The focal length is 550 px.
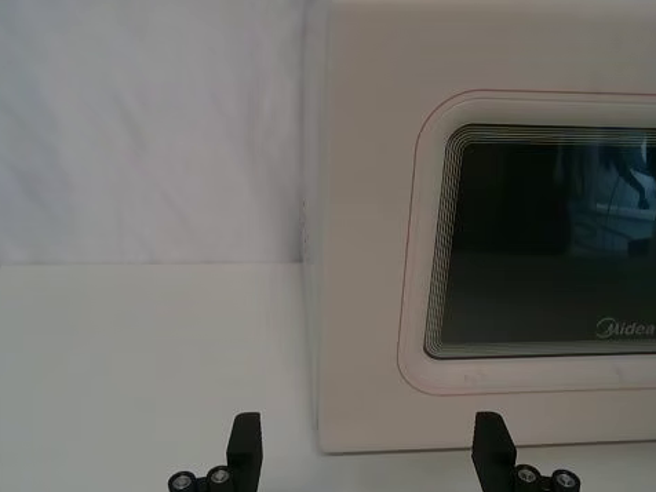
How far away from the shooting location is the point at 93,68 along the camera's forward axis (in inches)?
19.13

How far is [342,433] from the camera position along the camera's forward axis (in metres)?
0.305

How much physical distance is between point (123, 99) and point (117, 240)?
14.2cm

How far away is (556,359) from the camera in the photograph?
0.976ft

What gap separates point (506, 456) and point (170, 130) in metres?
0.445

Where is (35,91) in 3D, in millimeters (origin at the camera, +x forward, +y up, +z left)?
(489, 138, 262)

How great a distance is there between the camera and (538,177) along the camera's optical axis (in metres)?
0.255

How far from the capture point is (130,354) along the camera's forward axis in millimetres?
417

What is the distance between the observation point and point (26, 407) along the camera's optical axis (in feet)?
1.177

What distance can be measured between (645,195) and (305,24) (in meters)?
0.321

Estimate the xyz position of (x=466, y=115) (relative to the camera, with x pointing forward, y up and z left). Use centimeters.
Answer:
(23.4, 5.7, -6.0)

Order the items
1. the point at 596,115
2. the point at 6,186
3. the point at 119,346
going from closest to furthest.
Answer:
1. the point at 596,115
2. the point at 119,346
3. the point at 6,186

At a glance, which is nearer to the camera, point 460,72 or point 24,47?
point 460,72

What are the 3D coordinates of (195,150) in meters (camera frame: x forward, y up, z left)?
(0.527, 0.091, 0.128)

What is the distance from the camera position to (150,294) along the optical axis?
1.648ft

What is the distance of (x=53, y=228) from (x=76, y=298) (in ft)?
0.315

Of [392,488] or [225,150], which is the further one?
[225,150]

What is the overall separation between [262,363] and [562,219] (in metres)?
0.245

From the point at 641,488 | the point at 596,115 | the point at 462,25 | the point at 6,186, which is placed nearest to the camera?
the point at 462,25

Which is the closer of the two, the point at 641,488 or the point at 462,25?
the point at 462,25

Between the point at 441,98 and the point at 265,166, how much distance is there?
32.9 cm

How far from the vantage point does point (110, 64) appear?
1.594ft

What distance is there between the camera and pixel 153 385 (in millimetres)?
386
